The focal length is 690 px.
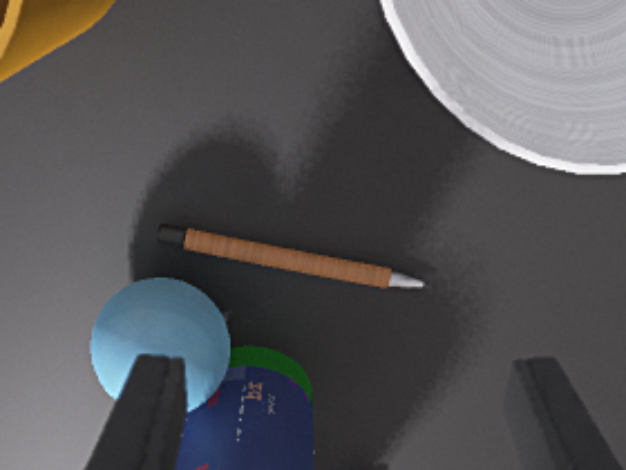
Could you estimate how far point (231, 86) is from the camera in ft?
0.832

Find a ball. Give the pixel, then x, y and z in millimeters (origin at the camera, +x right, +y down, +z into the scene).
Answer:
[164, 330], at (-54, 35, 247)

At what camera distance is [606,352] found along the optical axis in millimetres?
314

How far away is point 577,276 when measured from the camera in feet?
0.965

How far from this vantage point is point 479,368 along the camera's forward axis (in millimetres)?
315

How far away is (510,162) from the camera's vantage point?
269mm

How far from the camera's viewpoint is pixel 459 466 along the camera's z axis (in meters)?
0.344

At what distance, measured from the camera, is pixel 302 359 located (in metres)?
0.310

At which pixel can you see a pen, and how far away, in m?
[282, 258], 0.277 m
